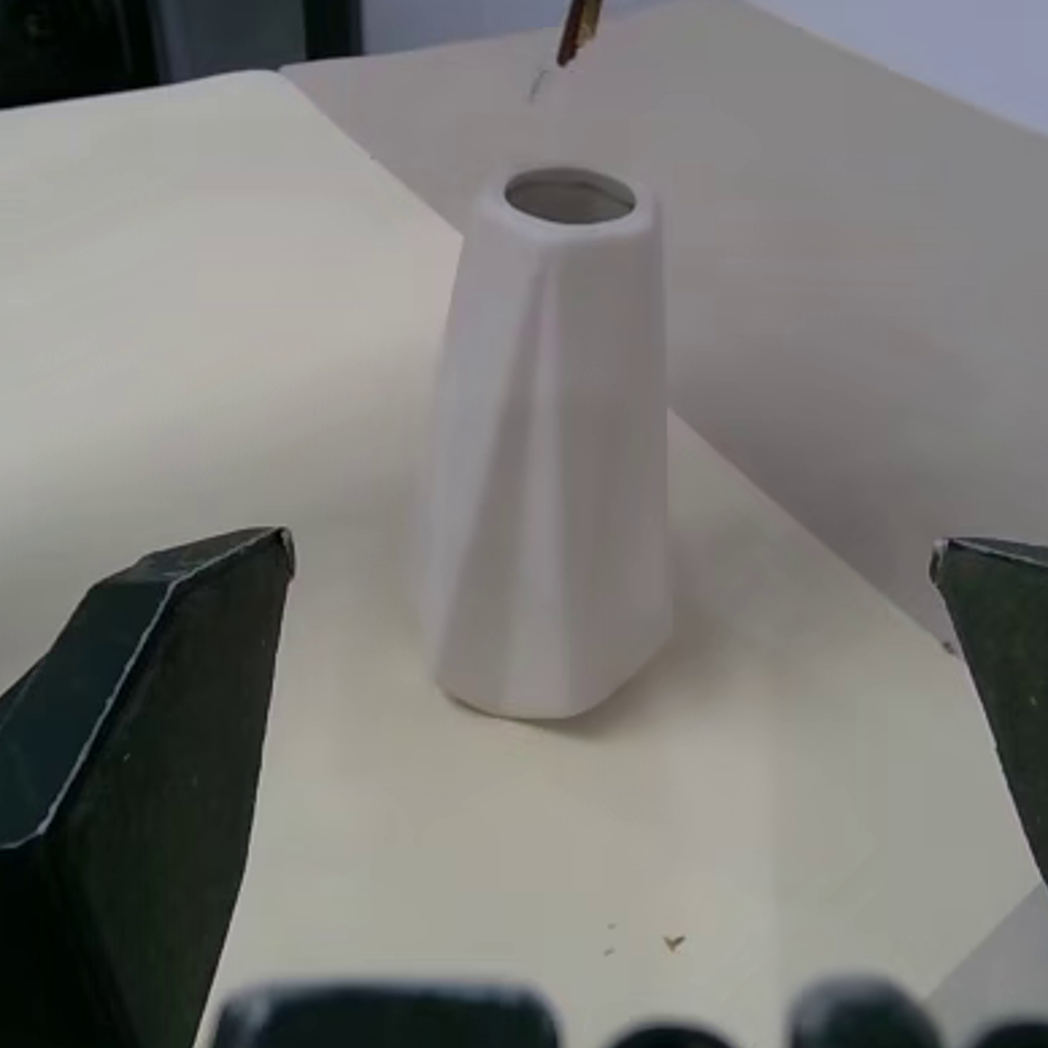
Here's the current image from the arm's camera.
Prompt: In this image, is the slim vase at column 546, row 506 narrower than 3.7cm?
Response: No.

